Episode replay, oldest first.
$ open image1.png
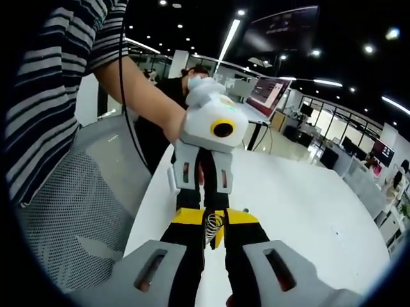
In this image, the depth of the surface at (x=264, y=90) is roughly sixty-nine centimetres.
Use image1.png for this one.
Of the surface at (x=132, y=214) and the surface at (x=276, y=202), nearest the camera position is the surface at (x=132, y=214).
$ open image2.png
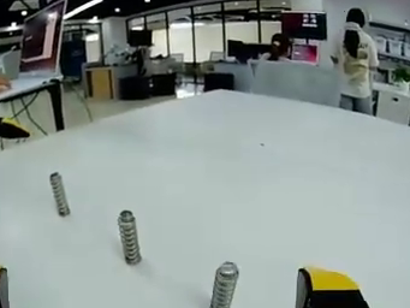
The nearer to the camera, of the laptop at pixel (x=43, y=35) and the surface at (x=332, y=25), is the laptop at pixel (x=43, y=35).
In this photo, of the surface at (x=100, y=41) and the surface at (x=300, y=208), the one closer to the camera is the surface at (x=300, y=208).
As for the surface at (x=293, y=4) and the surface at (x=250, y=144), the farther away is the surface at (x=293, y=4).
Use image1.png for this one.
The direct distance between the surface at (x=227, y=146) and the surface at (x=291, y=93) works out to six hundred sixty-six centimetres.
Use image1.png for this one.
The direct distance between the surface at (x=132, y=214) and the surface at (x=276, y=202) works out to thirty-eight centimetres.
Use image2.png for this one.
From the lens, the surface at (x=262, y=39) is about five hundred fifty-five centimetres away.
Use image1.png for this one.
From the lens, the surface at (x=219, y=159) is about eighteen centimetres away.
